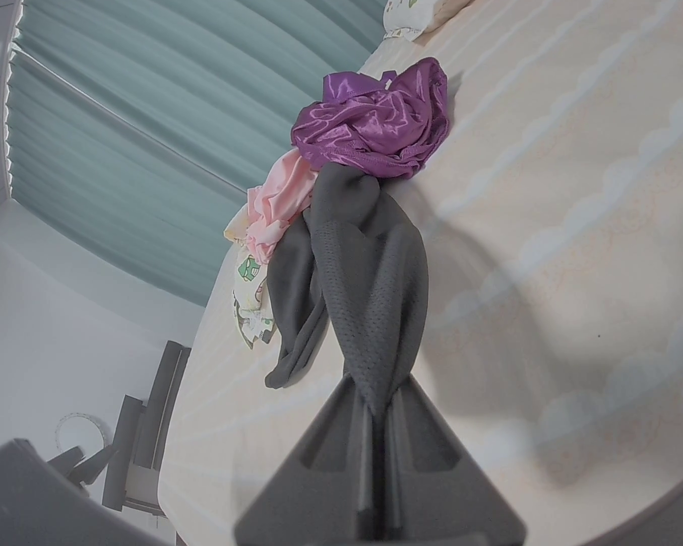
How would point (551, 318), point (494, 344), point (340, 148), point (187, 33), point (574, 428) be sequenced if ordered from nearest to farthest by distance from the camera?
1. point (574, 428)
2. point (551, 318)
3. point (494, 344)
4. point (340, 148)
5. point (187, 33)

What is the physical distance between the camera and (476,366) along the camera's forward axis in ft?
0.40

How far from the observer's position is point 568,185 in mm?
106

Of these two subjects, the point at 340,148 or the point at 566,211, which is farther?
the point at 340,148

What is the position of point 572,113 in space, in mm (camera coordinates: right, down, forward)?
(149, -99, 109)

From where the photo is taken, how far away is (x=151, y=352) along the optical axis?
7.723 feet

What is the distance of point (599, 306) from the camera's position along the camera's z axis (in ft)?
0.26

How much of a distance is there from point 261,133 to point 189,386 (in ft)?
4.51

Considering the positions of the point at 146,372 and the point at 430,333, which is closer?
the point at 430,333

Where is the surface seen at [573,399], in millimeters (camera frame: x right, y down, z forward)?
(91, 55, 78)

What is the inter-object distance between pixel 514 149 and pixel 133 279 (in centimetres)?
318.3

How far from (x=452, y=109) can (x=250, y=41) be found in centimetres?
144.2

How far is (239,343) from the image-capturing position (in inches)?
20.08

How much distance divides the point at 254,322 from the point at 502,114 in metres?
0.40

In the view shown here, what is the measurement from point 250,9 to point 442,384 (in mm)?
1663

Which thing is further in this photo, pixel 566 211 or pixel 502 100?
pixel 502 100

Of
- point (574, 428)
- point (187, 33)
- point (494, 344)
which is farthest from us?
point (187, 33)

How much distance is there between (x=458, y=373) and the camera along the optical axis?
12.9 cm

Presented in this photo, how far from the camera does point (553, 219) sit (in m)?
0.11

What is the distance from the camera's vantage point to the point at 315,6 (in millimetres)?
910

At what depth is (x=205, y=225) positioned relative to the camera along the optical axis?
6.442ft

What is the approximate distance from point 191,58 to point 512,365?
5.902 feet

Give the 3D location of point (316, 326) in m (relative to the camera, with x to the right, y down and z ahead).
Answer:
(-0.026, 0.054, 0.264)
